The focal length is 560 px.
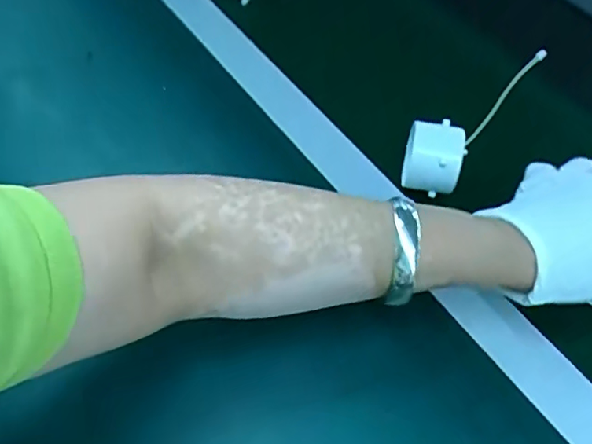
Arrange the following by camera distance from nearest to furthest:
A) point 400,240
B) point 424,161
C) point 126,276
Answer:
point 126,276 < point 400,240 < point 424,161

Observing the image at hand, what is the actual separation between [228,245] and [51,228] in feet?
0.312

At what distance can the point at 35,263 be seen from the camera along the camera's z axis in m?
0.215

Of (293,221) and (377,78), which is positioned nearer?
(293,221)

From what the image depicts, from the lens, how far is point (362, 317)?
348 mm

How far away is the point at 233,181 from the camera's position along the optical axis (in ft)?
0.993

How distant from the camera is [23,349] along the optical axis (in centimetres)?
22.3

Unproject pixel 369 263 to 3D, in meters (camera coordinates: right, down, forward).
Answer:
(0.041, 0.023, 0.314)

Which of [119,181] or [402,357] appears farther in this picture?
[402,357]

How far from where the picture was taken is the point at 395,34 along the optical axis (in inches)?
46.01

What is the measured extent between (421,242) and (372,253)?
0.032 m

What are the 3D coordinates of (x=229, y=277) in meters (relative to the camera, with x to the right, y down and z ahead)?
(-0.036, 0.030, 0.297)

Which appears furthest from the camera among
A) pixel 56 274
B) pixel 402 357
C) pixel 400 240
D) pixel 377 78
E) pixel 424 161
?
pixel 377 78

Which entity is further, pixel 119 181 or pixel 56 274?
pixel 119 181

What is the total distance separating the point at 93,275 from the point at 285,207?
0.105m

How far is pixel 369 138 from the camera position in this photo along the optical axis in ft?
4.606

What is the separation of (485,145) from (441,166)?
2.35 inches

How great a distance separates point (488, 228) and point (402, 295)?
6.4 centimetres

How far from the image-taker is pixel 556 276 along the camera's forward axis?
1.055ft

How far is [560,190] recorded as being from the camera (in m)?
0.360

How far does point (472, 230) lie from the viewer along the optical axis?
33.1 cm

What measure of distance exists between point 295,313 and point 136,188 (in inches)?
4.64

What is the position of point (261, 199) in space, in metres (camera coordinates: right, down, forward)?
(-0.019, -0.012, 0.301)
